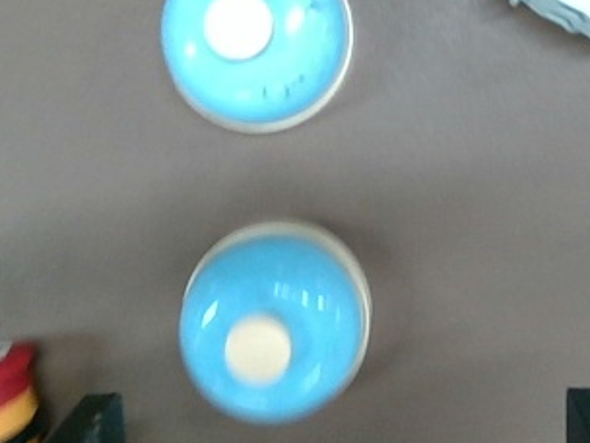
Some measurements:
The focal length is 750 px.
Measure the straight-line distance from pixel column 150, row 438 to pixel column 66, row 298. In centimetres, please. Return JSON.

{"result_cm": 5.8}

Measure the straight-line distance from pixel column 261, row 166 to pixel column 127, row 102. In centimetres, please. Return JSON.

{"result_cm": 5.2}

Measure the straight-line distance from pixel column 59, row 251 to pixel column 476, row 226. In centimetres, please. Return JSON.

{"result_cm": 14.6}

how far away is pixel column 127, row 102 from the camera in this shot
In centimetres, please. Return JSON.

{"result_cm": 26.7}

In this photo, does pixel column 261, row 166 lie less than 60cm from the point the shot was taken from? Return JSON.

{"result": true}

Checking: how far is pixel column 476, row 226 from my camera right now in centimetres? Return JSON.

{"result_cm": 25.7}

